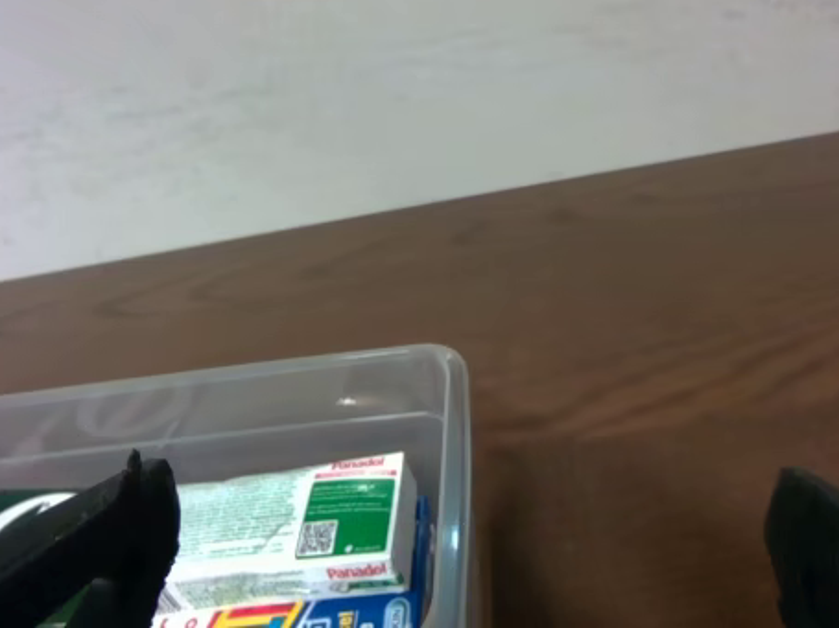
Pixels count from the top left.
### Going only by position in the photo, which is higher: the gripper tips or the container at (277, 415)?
the container at (277, 415)

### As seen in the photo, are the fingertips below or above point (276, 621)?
above

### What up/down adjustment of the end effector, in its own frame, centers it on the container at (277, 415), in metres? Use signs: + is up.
-0.089

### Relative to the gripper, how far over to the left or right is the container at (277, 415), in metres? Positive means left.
+0.087

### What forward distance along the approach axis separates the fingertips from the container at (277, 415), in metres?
0.148

